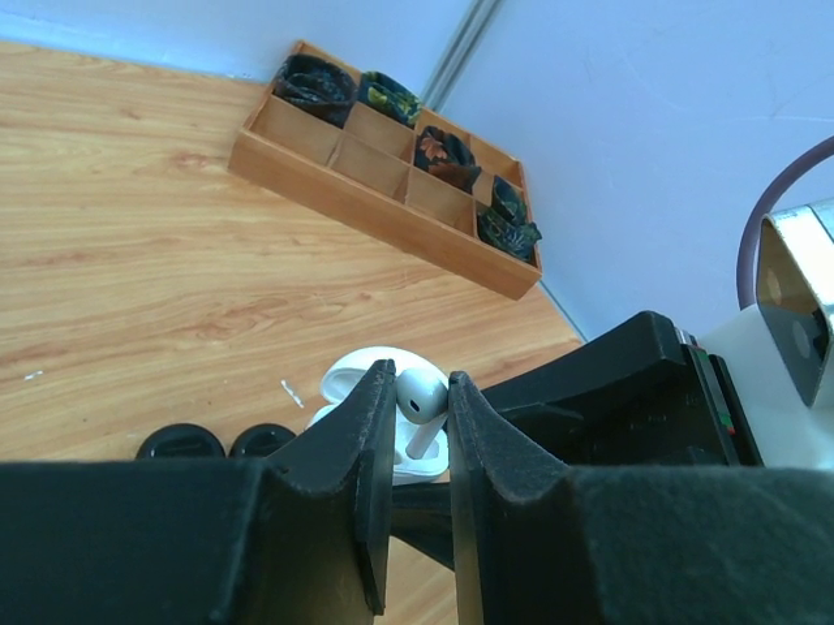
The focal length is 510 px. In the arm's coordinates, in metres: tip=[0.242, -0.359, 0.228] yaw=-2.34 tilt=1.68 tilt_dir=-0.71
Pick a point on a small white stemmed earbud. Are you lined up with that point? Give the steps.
Small white stemmed earbud: at (421, 391)
Going straight down, the gripper lands at: (422, 380)
Gap right in the picture ~ -0.002 m
Gap up in the picture ~ -0.007 m
Picture right, in the arm's axes = (cos(yaw), sin(yaw)) = (cos(-2.34), sin(-2.34)) = (-0.696, -0.718)
Picture up, in the arm's axes = (-sin(yaw), cos(yaw)) = (0.718, -0.696)
Move = gap right * picture right + gap up * picture up = -0.002 * (-0.696, -0.718) + (-0.007) * (0.718, -0.696) = (-0.004, 0.006) m
New position = tip + move = (0.242, -0.359) + (-0.004, 0.006) = (0.238, -0.353) m
Length of the move = sqrt((-0.004)**2 + 0.006**2) = 0.007 m
Lined up (within 0.02 m)? 0.007 < 0.02, so yes
